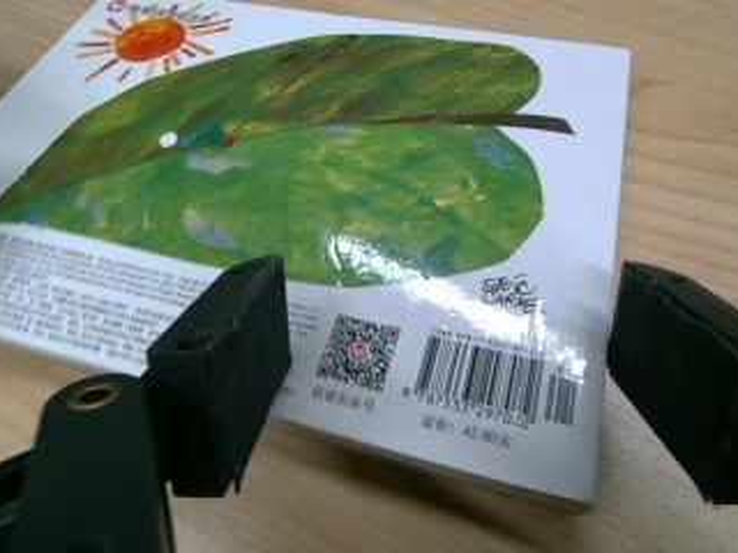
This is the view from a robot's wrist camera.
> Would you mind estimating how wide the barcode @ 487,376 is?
0.4 in
